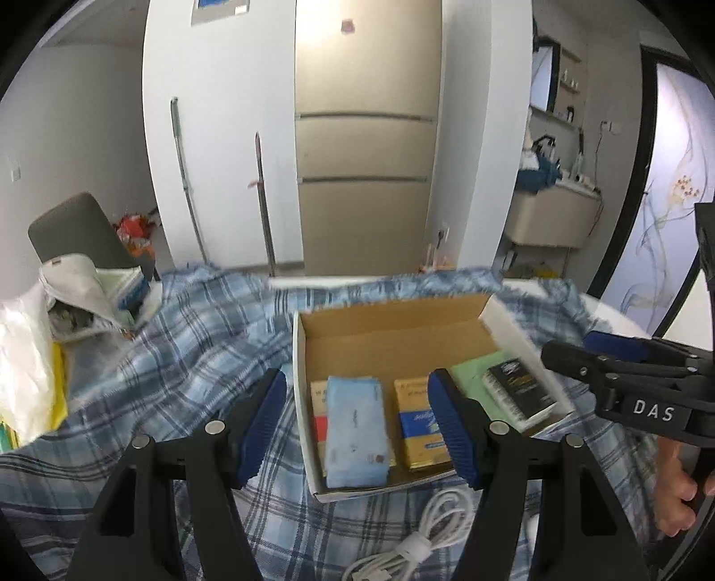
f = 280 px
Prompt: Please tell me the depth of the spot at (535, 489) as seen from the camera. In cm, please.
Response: About 16.5 centimetres.

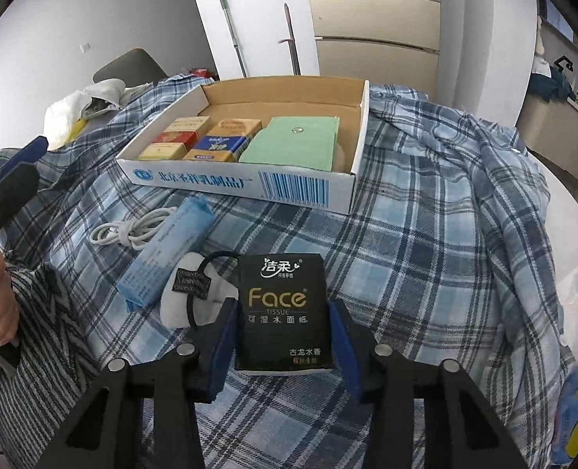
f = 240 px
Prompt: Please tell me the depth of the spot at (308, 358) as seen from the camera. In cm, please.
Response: About 10.1 centimetres.

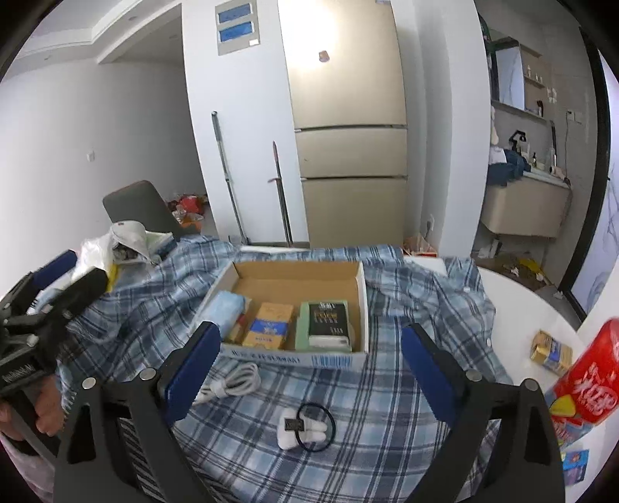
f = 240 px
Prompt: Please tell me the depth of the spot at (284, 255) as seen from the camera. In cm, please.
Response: About 50.3 centimetres.

